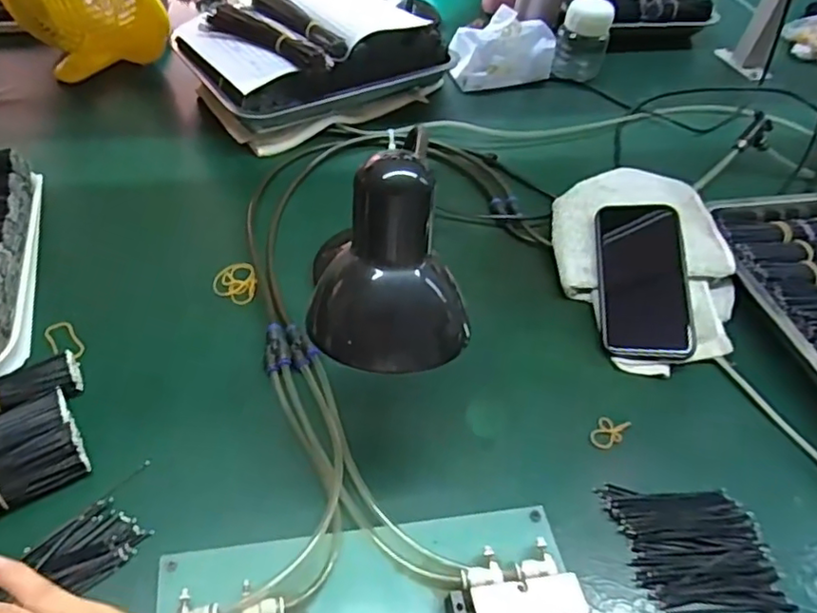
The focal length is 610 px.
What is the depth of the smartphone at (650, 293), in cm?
60.0
